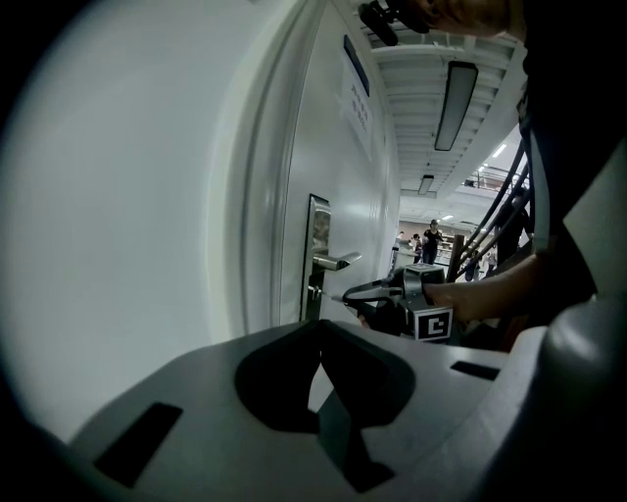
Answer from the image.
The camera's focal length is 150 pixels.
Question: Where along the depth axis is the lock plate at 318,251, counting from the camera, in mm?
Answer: 308 mm

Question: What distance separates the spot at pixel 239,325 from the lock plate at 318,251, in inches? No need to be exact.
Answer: 8 in

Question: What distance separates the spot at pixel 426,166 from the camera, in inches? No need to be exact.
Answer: 80 in

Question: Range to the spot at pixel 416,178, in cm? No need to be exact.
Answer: 258 cm

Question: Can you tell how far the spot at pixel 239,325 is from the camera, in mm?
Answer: 161 mm

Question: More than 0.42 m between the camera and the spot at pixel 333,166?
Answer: No

